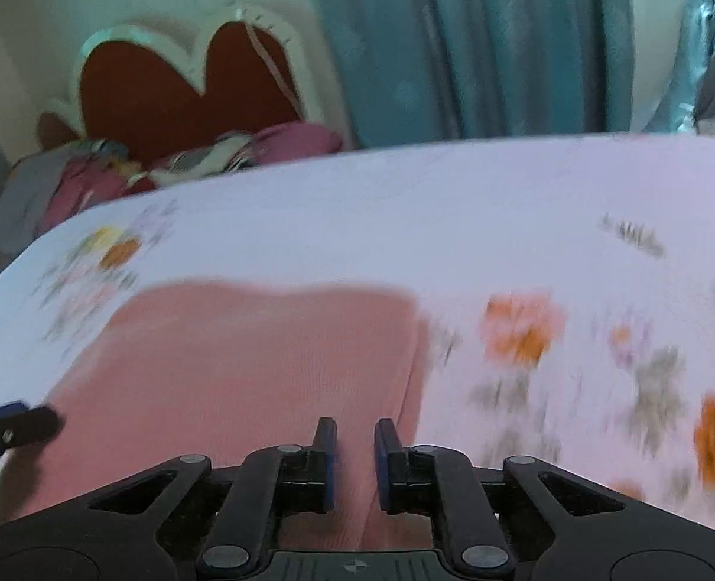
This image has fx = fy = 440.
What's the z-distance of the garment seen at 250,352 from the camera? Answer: Approximately 22.9 centimeters
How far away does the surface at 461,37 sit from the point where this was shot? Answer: Approximately 102.8 centimeters
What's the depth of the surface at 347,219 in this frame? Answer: Approximately 36.7 centimeters
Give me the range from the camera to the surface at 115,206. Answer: Approximately 56.4 centimeters
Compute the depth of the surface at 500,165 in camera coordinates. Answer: Approximately 38.1 centimeters
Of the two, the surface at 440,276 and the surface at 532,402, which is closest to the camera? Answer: The surface at 532,402
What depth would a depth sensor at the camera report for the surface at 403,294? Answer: Approximately 27.6 centimeters
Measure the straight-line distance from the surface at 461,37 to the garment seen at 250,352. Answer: Approximately 112.5 centimeters
